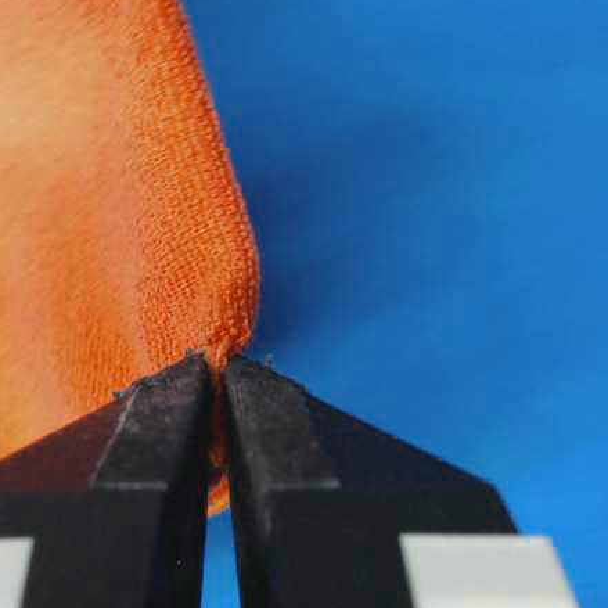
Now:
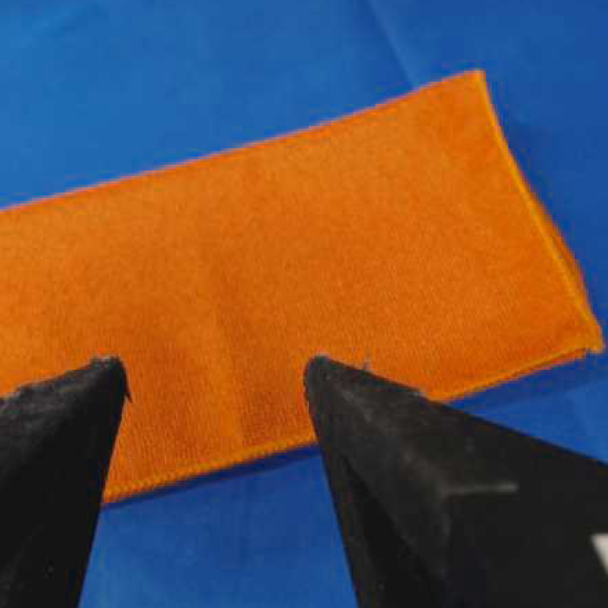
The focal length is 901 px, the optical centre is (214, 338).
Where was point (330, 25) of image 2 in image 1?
out of view
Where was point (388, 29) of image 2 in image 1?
out of view
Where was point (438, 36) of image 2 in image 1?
out of view
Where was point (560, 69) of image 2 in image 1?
out of view
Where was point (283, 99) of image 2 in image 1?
out of view
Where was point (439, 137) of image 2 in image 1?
out of view
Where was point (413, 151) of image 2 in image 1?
out of view
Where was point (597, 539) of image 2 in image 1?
on the gripper
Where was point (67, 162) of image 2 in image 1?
out of view
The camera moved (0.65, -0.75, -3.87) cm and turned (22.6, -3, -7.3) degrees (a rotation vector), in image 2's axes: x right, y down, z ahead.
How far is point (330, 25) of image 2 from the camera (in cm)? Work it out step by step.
Same point in image 1: out of view, so can't triangulate
Depth ~ 44.0 cm
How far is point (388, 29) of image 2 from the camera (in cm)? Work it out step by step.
Same point in image 1: out of view, so can't triangulate
Depth ~ 43.7 cm
